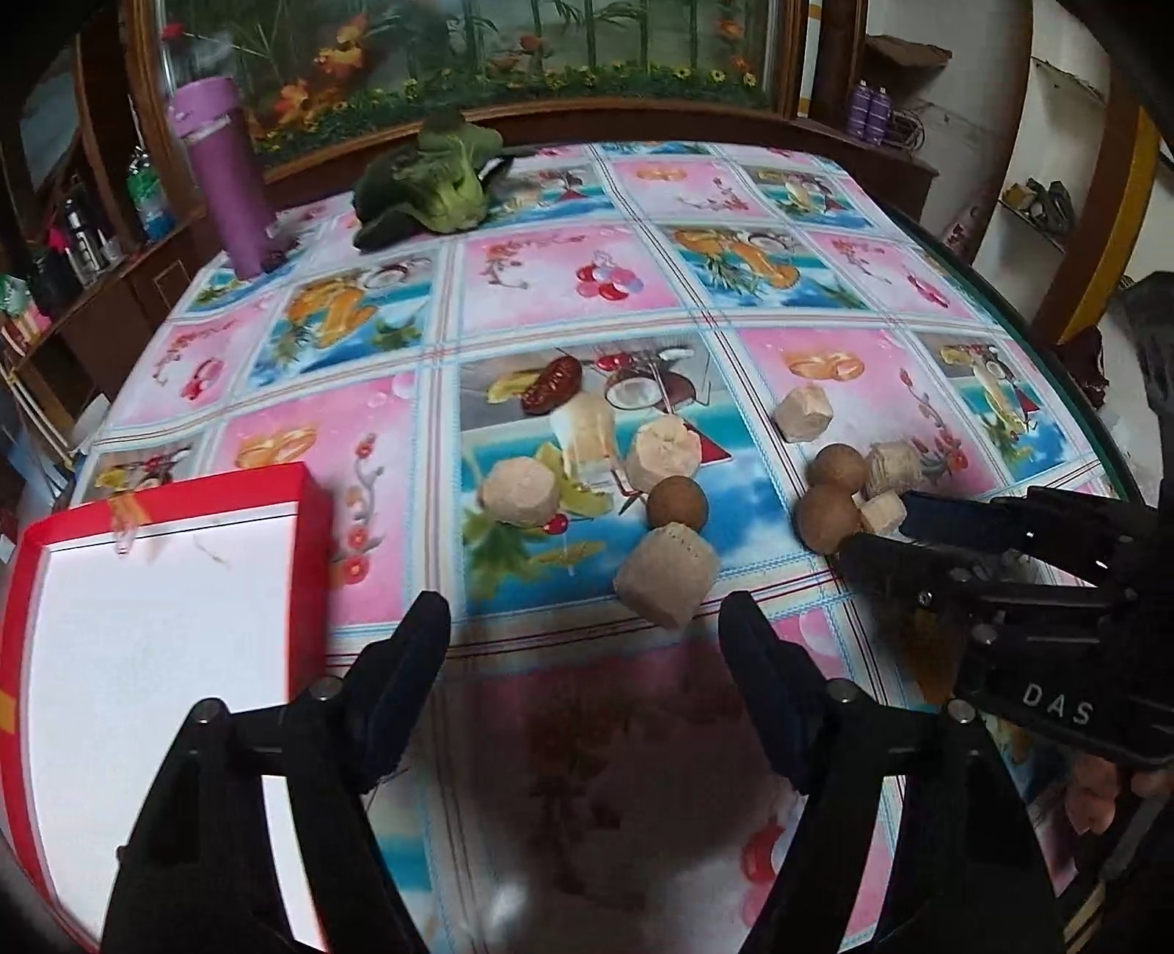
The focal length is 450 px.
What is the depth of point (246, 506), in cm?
14.5
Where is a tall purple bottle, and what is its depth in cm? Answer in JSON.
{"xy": [242, 233], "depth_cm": 26.7}
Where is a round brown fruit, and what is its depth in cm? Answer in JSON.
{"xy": [674, 501], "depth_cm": 13.8}
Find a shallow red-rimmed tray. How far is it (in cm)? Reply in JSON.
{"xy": [213, 604], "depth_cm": 12.9}
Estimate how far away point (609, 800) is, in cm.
10.4
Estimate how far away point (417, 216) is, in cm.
28.1
